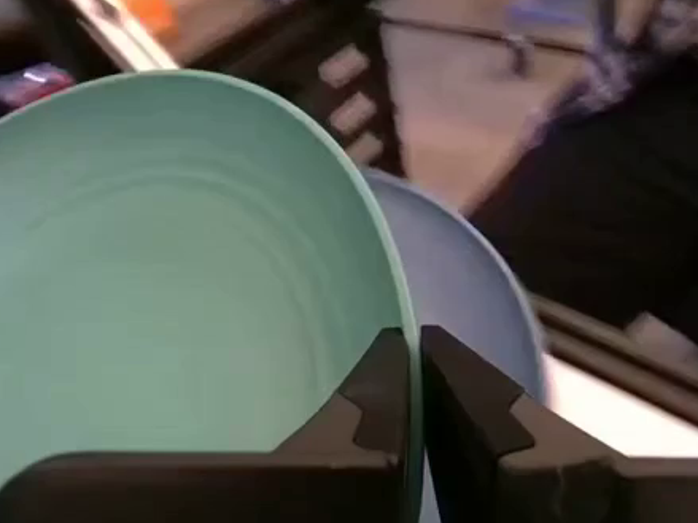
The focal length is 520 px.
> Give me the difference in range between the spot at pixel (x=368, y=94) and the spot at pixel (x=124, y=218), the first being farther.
Approximately 28.5 cm
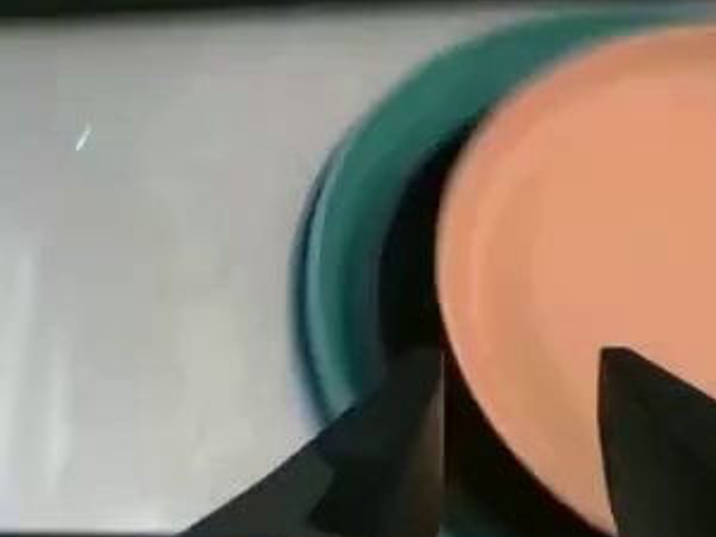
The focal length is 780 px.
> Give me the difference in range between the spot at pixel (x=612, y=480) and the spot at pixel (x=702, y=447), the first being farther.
Approximately 2.2 cm
